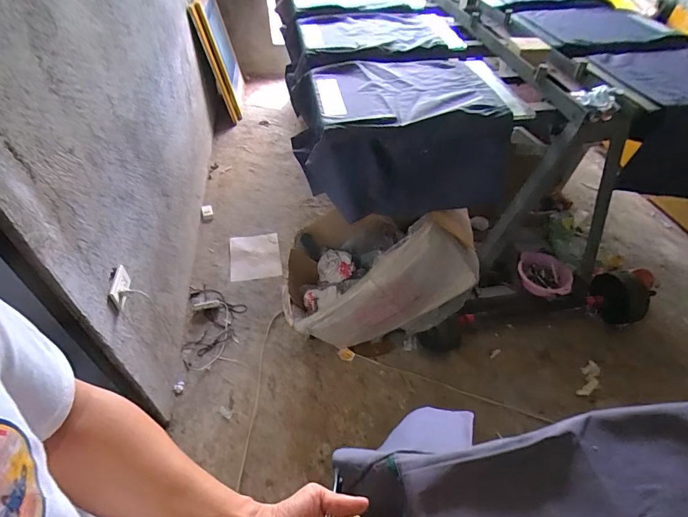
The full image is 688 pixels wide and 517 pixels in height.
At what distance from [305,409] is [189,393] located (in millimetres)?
423

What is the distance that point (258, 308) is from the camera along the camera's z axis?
1733 mm

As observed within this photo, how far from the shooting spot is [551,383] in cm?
155.4

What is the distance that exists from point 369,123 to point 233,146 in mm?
1660

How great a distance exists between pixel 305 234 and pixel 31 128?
3.097ft

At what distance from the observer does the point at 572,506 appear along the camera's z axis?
1.530ft

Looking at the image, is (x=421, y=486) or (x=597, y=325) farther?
(x=597, y=325)

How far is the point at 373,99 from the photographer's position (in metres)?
1.178

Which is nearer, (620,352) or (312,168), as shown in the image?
(312,168)

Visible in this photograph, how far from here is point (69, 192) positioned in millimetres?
902

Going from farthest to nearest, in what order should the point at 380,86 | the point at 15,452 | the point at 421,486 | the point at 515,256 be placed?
the point at 515,256, the point at 380,86, the point at 421,486, the point at 15,452

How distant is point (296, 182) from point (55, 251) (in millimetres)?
1575

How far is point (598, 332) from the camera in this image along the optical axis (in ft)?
5.688

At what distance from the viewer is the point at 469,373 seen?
1678mm

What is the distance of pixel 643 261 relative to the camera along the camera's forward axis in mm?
2283

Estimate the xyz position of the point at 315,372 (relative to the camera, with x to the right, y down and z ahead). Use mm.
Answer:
(-110, 442, 1553)

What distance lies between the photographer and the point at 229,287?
1804 mm

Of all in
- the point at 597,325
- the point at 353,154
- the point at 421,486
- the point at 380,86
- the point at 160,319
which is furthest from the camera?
the point at 597,325

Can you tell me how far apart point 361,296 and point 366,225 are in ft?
1.210

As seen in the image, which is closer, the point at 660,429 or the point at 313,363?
the point at 660,429

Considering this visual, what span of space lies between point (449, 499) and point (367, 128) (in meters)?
0.868

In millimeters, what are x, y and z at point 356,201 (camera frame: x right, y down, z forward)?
(34, -164, 1140)

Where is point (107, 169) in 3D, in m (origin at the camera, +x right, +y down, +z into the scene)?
(-0.651, -0.245, 1.099)
